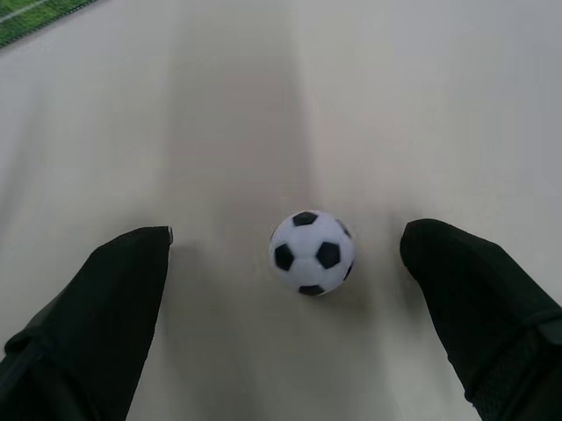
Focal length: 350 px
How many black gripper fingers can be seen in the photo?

There are two black gripper fingers.

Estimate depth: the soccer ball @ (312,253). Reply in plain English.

From the viewpoint of this photo, the soccer ball @ (312,253) is 9 cm away.

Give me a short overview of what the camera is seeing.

A small black and white toy rests on a smooth, pale surface between two dark gripper fingers. Soft shadows fall across the surface, and a bit of green shows in a corner.

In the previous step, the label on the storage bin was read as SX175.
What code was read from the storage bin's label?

The label on the storage bin read SX175.

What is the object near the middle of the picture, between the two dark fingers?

A small soccer ball

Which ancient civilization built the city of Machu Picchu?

Machu Picchu was built by the Inca.

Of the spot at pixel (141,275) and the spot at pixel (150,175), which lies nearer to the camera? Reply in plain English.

Between the spot at pixel (141,275) and the spot at pixel (150,175), the one that comes first in depth is the spot at pixel (141,275).

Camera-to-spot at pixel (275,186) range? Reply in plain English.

The estimated depth of the spot at pixel (275,186) from the camera is 11 cm.

